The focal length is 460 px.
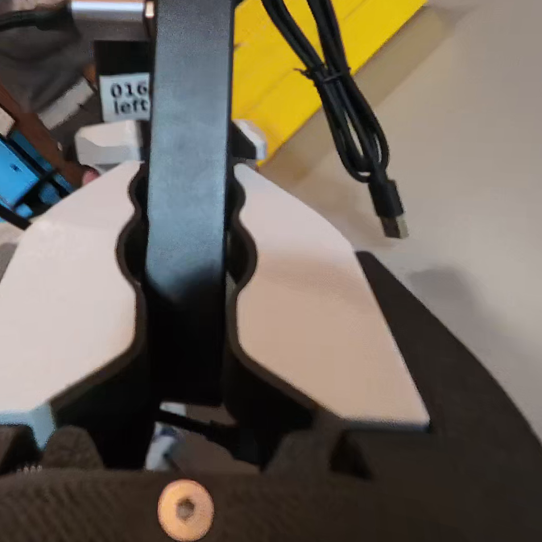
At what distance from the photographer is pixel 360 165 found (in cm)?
19.4

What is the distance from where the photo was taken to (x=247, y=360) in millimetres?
76

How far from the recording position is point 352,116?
0.596ft

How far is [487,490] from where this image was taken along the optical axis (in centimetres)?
6.8

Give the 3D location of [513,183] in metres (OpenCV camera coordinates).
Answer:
(0.118, -0.048, 0.252)

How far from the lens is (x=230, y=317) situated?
82 mm

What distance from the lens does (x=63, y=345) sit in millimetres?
72

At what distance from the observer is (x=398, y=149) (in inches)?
12.92

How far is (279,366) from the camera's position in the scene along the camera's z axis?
0.249ft

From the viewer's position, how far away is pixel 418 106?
1.155ft
